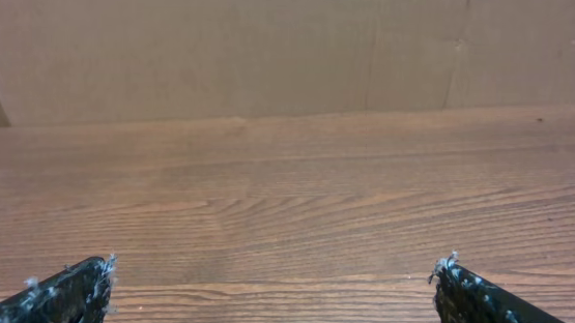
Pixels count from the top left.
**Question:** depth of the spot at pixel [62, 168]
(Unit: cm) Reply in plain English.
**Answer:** From the viewpoint of this photo, the spot at pixel [62, 168] is 48.5 cm away.

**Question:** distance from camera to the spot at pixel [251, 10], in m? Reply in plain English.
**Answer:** The depth of the spot at pixel [251, 10] is 0.528 m.

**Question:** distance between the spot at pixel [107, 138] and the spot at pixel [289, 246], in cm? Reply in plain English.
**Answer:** A string stretched from the spot at pixel [107, 138] to the spot at pixel [289, 246] would measure 40.7 cm.

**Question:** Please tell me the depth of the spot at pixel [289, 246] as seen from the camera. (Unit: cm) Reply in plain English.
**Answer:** The spot at pixel [289, 246] lies at roughly 33.6 cm from the camera.

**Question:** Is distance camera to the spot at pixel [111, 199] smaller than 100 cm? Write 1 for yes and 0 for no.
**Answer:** 1

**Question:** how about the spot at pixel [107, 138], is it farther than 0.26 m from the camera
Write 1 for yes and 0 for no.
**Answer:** 1

